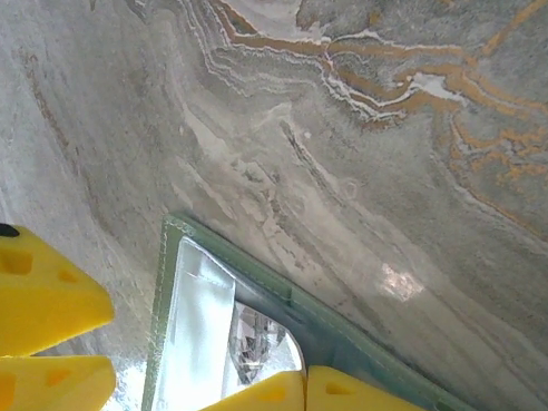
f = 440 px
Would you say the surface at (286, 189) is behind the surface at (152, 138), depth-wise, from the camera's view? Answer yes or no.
No

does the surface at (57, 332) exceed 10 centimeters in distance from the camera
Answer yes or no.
Yes

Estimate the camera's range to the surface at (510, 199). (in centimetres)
Roughly 7.1 centimeters.

